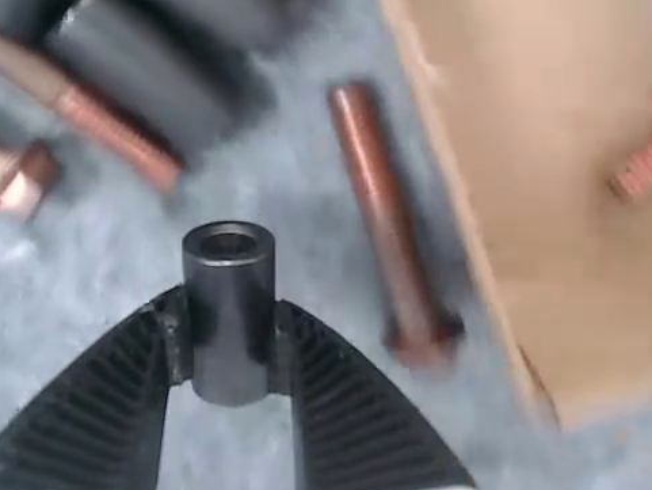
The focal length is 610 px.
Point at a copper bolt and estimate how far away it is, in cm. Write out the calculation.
Pixel: (382, 217)
Opposite edges: (364, 82), (430, 364)
Size in the image = sqrt((430 - 364)**2 + (364 - 82)**2) = 290 px
Physical size ~ 7.8 cm
Distance = focal length * physical size / size in the image = 610 * 7.8 / 290 = 16.4 cm
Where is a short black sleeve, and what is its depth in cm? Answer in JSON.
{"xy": [228, 299], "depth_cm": 11.6}
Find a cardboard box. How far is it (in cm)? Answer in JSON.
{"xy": [529, 53], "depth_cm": 14.3}
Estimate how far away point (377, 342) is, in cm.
17.7
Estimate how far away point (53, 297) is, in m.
0.167
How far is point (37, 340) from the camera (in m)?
0.173
